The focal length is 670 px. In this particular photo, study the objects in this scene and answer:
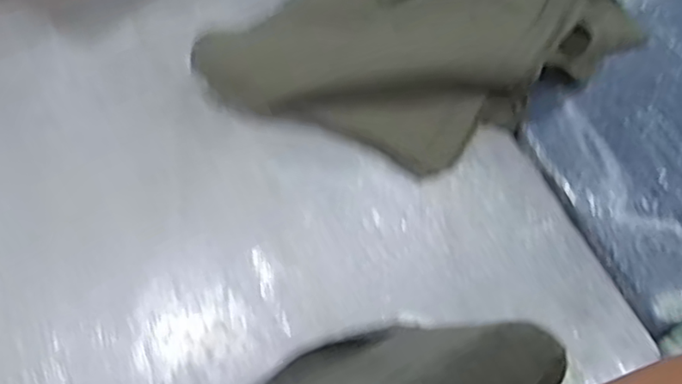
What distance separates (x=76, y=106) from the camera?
44.90 inches

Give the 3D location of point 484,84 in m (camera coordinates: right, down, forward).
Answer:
(0.242, -0.180, 1.114)

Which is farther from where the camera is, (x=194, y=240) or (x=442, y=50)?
(x=442, y=50)

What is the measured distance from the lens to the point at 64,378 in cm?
90.0

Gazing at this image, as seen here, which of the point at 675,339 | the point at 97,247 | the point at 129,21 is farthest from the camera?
the point at 129,21

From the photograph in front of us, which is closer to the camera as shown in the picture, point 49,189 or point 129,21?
point 49,189

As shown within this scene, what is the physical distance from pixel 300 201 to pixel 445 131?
26.0cm

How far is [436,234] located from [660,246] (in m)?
0.338

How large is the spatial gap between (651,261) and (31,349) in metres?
0.881

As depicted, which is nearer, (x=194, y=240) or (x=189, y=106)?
(x=194, y=240)

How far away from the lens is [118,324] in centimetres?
93.6

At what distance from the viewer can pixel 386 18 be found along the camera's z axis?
1.154 m

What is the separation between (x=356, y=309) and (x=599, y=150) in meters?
0.486

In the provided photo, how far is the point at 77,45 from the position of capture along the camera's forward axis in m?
1.235

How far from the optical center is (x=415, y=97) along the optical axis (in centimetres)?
112.8

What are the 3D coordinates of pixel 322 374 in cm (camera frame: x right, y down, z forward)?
(-2.2, 22.1, 80.2)

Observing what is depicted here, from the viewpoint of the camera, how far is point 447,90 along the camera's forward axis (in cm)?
112.5

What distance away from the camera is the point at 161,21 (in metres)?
1.271

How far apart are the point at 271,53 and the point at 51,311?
52.9 centimetres

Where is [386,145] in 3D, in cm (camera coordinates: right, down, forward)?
(7.5, -7.4, 107.5)

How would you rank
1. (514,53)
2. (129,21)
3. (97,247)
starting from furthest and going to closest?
(129,21)
(514,53)
(97,247)

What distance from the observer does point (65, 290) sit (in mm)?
968

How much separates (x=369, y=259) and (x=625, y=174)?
1.433 feet
